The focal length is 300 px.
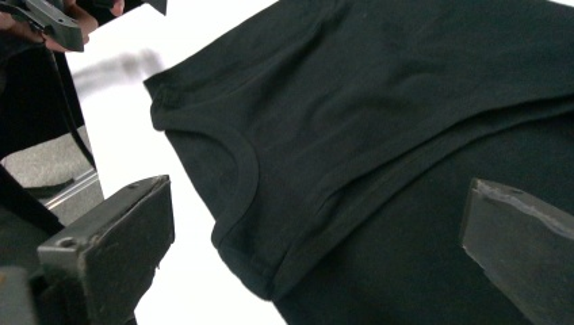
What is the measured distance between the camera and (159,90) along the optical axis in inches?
12.45

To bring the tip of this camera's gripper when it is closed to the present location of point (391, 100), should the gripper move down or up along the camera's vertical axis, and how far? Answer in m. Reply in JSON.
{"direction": "up", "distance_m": 0.055}

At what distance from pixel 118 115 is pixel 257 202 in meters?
0.205

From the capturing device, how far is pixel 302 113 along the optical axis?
0.247m

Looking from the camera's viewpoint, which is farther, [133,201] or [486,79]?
[486,79]

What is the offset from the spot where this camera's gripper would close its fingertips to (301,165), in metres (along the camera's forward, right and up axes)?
(0.104, 0.002, 0.004)

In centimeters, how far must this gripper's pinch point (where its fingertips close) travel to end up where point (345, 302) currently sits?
8.7

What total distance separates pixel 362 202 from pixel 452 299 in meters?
0.069

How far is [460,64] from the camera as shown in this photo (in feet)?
0.772

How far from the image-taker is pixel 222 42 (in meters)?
0.342

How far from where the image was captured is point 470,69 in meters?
0.230

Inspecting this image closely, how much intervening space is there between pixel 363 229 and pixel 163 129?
206 mm

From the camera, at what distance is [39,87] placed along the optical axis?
3.340ft

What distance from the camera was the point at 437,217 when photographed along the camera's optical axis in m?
0.171

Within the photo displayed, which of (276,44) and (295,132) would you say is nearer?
(295,132)

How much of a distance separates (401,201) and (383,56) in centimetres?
14.4

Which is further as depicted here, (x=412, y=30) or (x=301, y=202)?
(x=412, y=30)

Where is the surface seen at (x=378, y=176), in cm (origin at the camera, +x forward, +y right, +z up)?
(19.5, 6.1, -0.9)

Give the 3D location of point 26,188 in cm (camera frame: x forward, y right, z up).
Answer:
(122.8, -109.4, -11.1)

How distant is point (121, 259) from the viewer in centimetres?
6.5

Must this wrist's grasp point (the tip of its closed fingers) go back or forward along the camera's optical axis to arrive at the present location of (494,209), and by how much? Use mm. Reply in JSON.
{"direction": "back", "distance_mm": 36}

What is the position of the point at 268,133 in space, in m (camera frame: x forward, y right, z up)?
(0.245, -0.015, 0.024)

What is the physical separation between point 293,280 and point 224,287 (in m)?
0.045

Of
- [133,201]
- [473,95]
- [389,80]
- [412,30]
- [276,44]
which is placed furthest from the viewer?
[276,44]

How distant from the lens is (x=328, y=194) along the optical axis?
197mm

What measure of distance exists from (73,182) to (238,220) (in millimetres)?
1350

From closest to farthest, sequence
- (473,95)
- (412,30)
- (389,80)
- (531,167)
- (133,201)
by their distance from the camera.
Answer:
(133,201) < (531,167) < (473,95) < (389,80) < (412,30)
